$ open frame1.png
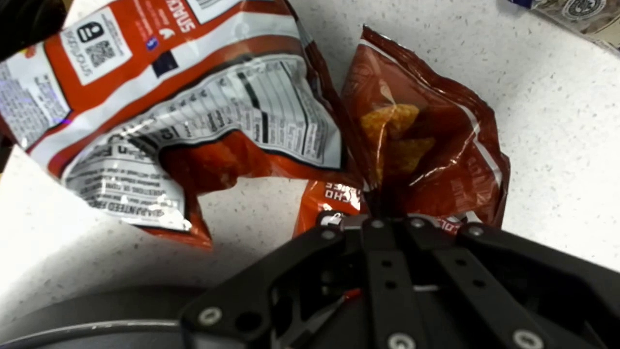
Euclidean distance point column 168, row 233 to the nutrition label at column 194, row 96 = 58 mm
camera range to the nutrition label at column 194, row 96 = 128 mm
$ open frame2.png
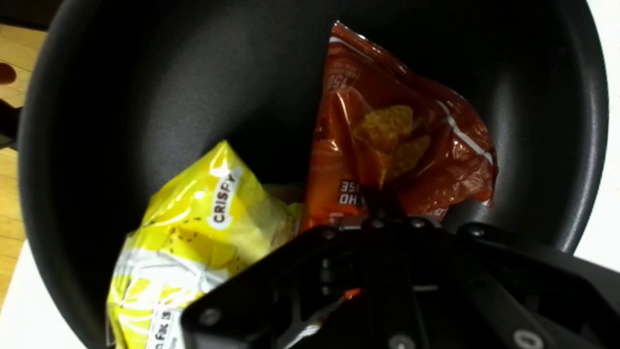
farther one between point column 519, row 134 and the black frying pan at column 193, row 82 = point column 519, row 134
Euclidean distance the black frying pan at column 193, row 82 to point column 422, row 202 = 133 mm
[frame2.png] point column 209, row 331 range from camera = 80 mm
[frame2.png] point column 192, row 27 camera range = 179 mm
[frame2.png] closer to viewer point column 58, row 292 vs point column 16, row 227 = point column 58, row 292
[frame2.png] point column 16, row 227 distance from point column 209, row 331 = 1227 mm
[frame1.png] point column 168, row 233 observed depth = 145 mm
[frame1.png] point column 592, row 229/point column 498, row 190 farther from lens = point column 592, row 229
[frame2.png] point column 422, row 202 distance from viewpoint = 163 mm
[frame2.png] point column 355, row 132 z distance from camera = 163 mm
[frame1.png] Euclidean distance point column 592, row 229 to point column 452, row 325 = 244 mm
